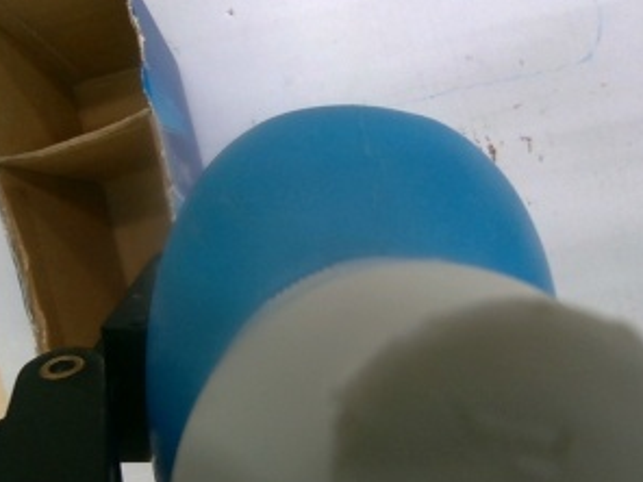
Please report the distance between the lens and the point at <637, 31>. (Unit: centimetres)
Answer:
45.1 centimetres.
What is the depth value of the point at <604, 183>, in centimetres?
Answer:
45.2 centimetres.
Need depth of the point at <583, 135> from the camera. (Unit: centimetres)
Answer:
44.9 centimetres.
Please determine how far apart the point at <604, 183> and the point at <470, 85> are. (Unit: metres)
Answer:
0.151 metres.
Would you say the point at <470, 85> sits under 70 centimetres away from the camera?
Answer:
Yes.
